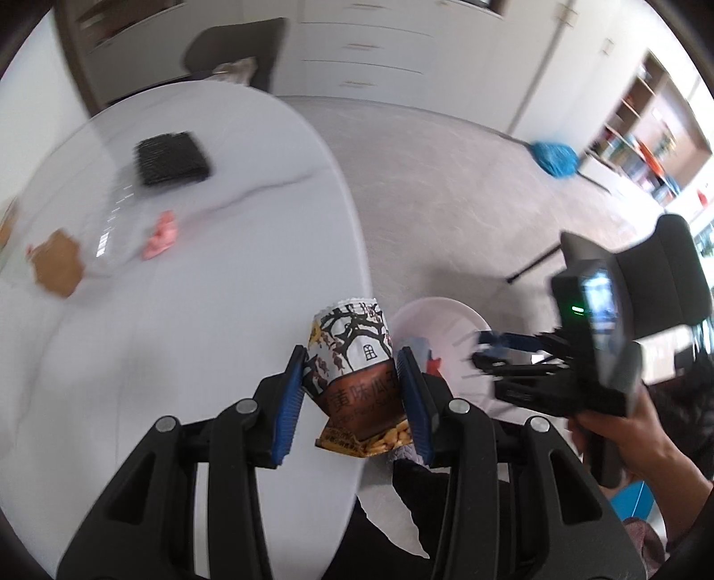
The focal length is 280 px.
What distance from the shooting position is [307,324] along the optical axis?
0.24 m

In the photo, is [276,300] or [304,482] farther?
[276,300]

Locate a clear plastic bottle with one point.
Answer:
(111,222)

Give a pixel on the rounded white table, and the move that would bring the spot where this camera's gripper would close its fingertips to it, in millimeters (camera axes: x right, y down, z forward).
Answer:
(187, 312), offset (-159, -13, 102)

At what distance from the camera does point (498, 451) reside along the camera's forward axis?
0.202ft

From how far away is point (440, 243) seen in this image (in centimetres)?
120.6

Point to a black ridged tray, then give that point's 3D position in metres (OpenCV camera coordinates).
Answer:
(173, 157), at (-0.231, -0.172, 0.271)

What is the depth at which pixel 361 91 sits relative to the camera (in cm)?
155.2

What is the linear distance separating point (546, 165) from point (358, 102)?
151.1 cm

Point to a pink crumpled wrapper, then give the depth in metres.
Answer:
(161, 236), 0.245 metres

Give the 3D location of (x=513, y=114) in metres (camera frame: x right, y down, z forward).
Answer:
(1.196, -1.293, 1.456)

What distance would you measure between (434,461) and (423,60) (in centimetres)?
197.2

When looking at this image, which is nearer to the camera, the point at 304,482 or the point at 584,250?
the point at 304,482

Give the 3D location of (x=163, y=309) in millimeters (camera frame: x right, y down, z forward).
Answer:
(-190, 19, 231)

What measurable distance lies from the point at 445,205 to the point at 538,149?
1.23 metres

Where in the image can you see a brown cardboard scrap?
[58,263]

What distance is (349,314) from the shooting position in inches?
4.62

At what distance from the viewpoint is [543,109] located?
4.261 ft

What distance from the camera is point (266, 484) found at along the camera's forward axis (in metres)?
0.18

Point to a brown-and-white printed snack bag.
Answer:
(352,370)

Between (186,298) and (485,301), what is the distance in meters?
1.15

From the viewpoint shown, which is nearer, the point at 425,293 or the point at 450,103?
the point at 425,293

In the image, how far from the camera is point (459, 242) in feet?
4.00
